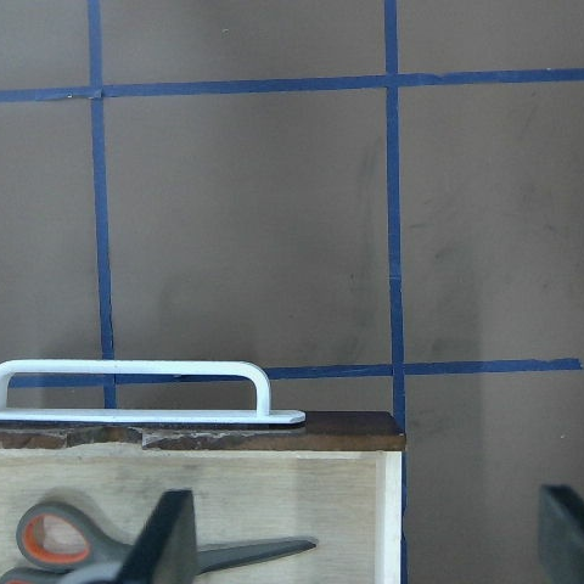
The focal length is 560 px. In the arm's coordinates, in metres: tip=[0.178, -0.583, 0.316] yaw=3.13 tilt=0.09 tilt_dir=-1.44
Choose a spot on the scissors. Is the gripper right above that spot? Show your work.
Scissors: pixel (69, 550)
Spot straight below the gripper: (341, 360)
Gap right in the image ≈ -0.179 m
Gap up in the image ≈ -0.106 m
Image right, in the arm's axes = (cos(yaw), sin(yaw)) = (cos(3.13), sin(3.13)) = (-1.000, 0.012)
Image up, in the arm's axes = (-sin(yaw), cos(yaw)) = (-0.012, -1.000)
Move = gap right · image right + gap up · image up = -0.179 · (-1.000, 0.012) + (-0.106) · (-0.012, -1.000) = (0.180, 0.104) m
Goal = tip + move = (0.178, -0.583) + (0.180, 0.104) = (0.358, -0.479) m
Distance to move = √(0.180² + 0.104²) = 0.208 m
Lined up (within 0.02 m)? 0.208 ≥ 0.02, so no
